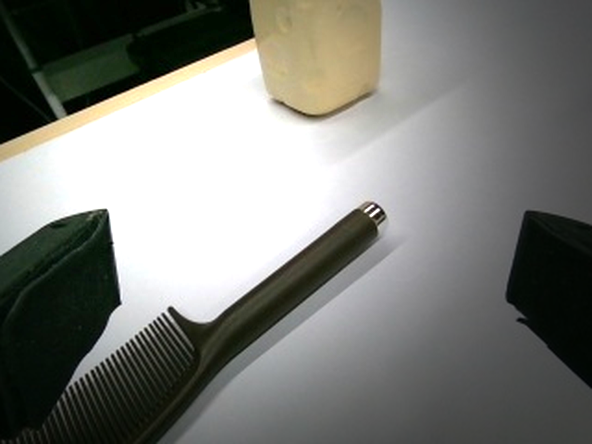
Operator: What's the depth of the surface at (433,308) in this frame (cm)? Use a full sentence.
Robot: The surface at (433,308) appears at a camera distance of 18.3 cm.
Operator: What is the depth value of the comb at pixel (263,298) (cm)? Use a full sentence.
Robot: The camera depth at the comb at pixel (263,298) is 18.0 cm.
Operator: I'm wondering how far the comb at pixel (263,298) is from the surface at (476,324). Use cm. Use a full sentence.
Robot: The comb at pixel (263,298) lies at a distance from the surface at (476,324) of about 9.3 cm.
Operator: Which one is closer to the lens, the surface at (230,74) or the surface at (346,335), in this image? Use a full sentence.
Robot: The surface at (230,74) and the surface at (346,335) differ in depth, and the closer of them is the surface at (346,335).
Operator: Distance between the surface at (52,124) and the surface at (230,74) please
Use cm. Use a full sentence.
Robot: The estimated distance from the surface at (230,74) to the surface at (52,124) is 20.5 cm.
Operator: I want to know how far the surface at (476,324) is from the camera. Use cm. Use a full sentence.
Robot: Looking through the camera, the surface at (476,324) is about 17.4 cm away.
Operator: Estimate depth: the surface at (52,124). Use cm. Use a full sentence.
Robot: The depth of the surface at (52,124) is 43.1 cm.
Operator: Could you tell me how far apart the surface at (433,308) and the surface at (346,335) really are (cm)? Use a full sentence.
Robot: The segment joining the surface at (433,308) and the surface at (346,335) has a length of 4.2 cm.
